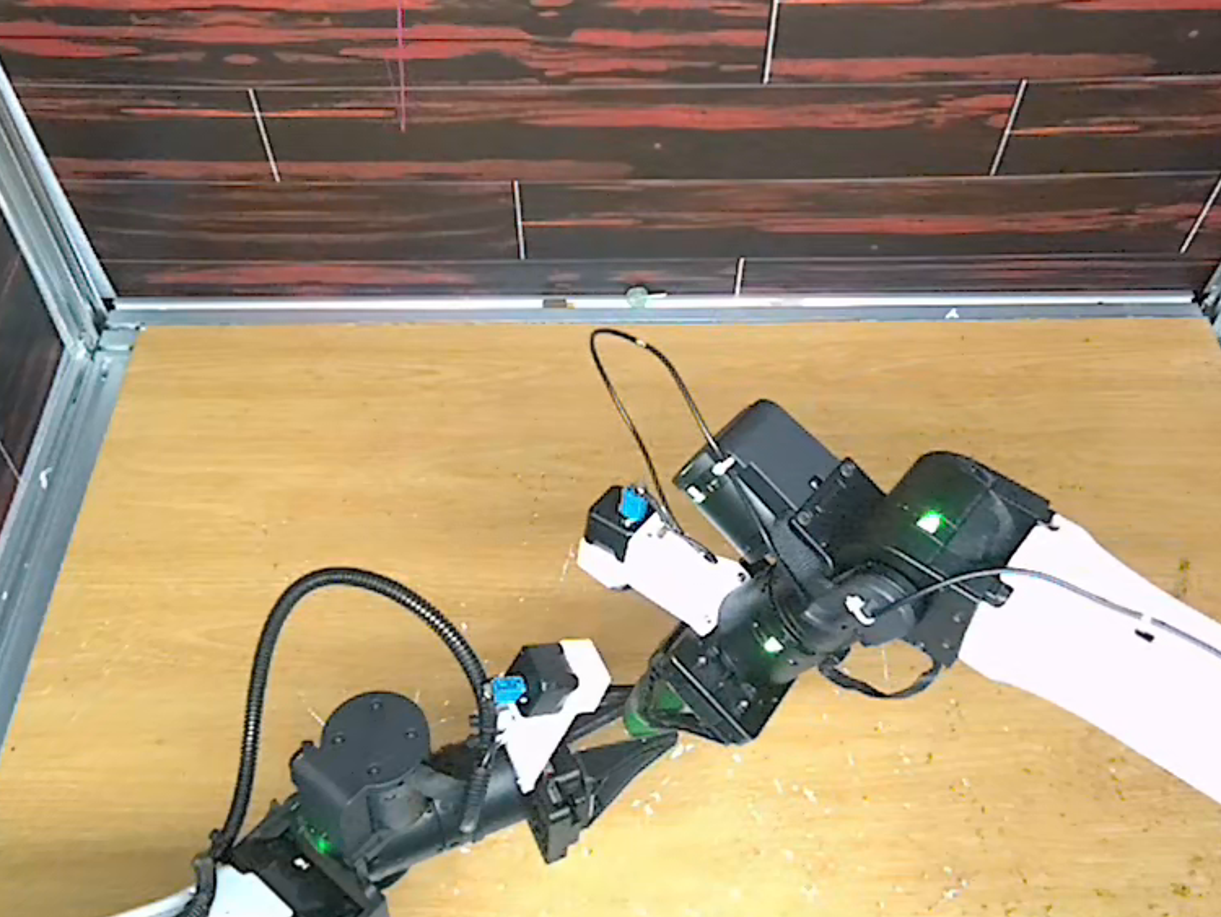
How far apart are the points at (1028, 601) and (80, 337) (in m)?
1.060
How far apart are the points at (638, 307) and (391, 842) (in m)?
0.728
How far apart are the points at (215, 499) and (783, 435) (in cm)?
68.1
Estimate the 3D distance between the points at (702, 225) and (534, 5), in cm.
29.1
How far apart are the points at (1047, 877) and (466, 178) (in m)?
0.769
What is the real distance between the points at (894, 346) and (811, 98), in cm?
28.7
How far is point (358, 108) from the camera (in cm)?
105.9
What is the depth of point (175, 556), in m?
1.041
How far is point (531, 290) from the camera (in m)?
1.252
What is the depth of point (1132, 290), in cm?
122.8
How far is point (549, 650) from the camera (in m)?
0.661
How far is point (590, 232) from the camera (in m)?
1.180
